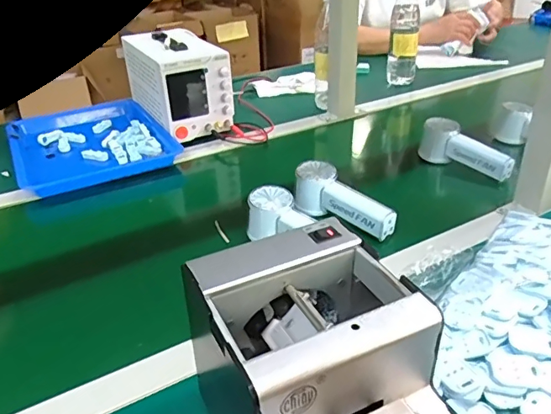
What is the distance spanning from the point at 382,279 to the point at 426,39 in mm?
1389

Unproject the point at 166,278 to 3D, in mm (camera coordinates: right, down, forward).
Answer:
(-222, 147, 1019)

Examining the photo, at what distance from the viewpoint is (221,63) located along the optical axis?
0.91 m

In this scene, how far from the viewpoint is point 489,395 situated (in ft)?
1.35

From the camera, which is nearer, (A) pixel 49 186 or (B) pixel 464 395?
(B) pixel 464 395

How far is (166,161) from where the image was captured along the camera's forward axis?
2.820 feet

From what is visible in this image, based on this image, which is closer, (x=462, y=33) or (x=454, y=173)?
(x=454, y=173)

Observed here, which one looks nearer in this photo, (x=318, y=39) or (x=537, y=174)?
(x=537, y=174)

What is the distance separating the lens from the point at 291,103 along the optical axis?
113.7 cm

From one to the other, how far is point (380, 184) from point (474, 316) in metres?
0.88

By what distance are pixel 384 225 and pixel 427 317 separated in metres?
0.33

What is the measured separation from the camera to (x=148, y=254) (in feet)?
3.34

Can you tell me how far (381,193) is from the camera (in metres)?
1.33

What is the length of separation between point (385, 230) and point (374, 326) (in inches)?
13.51

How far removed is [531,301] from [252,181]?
2.043 ft

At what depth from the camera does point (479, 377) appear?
416mm

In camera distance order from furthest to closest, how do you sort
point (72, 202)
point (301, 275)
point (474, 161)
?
point (72, 202)
point (474, 161)
point (301, 275)

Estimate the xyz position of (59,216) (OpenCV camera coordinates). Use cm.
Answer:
(-38.7, 1.7, 89.4)

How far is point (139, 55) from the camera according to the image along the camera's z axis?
968 millimetres

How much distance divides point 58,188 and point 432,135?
0.61m

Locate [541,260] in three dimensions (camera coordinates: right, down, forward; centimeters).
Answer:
(27.1, 5.4, 50.9)

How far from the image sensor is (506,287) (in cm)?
49.6

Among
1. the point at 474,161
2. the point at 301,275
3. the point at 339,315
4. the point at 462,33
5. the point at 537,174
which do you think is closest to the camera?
the point at 301,275
